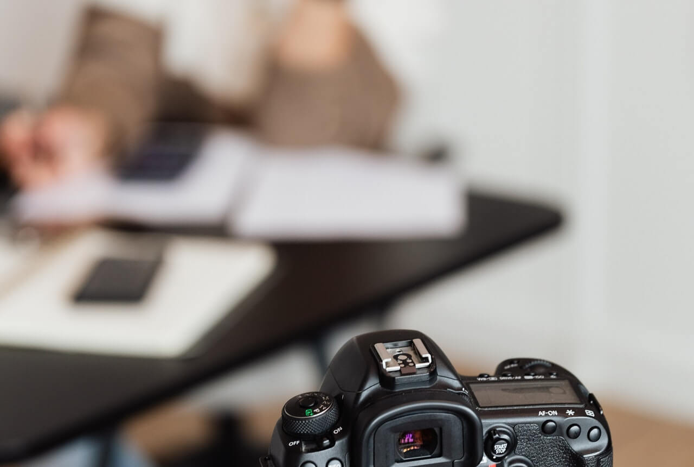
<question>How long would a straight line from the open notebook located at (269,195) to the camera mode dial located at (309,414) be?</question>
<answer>Roughly 43.9 cm</answer>
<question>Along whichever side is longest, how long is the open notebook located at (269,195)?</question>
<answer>Roughly 34.4 cm</answer>
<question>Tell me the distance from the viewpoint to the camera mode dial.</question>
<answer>Roughly 62.8 cm</answer>
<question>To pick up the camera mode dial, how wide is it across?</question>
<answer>Roughly 2.7 cm</answer>
